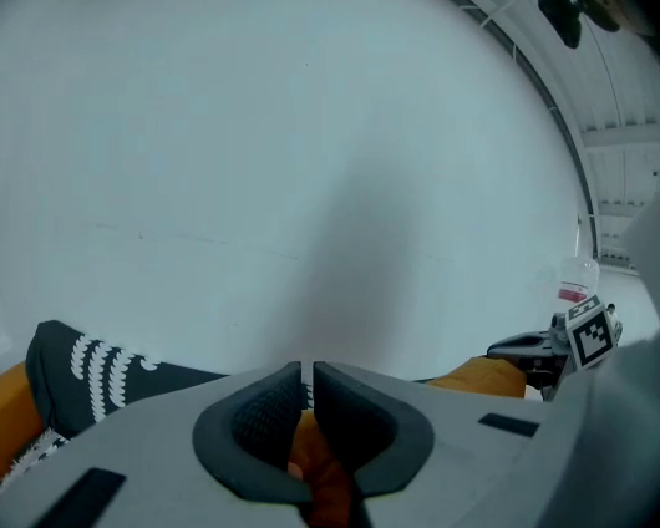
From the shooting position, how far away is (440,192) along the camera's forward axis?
47.5 centimetres

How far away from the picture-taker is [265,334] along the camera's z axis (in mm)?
378

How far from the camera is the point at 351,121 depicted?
1.253ft

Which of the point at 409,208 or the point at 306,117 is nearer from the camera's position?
the point at 306,117

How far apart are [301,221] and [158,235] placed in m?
0.30

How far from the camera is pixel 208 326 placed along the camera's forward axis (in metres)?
0.34

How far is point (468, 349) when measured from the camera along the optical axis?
603mm

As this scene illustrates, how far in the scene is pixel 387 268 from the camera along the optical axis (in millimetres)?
447

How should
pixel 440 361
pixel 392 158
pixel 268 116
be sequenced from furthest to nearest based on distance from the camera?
1. pixel 440 361
2. pixel 392 158
3. pixel 268 116

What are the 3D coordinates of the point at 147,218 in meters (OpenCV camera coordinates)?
(-0.367, -0.098, 0.277)

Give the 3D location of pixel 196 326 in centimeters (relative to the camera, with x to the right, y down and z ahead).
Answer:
(-28.3, 13.5, 33.0)

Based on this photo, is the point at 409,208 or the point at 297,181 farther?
the point at 409,208

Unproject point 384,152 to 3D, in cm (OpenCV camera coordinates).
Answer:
(13.3, -26.6, 41.3)

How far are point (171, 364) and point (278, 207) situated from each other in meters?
0.43

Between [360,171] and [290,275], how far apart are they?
27.7 centimetres

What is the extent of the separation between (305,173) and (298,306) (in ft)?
0.92

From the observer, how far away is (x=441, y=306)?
1.708 ft

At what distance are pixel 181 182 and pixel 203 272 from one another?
0.623ft

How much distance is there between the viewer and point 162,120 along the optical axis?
25.6 cm

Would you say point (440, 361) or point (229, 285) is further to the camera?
point (440, 361)

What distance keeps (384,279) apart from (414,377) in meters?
0.36

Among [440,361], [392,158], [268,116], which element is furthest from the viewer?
[440,361]

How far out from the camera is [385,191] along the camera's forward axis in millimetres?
423
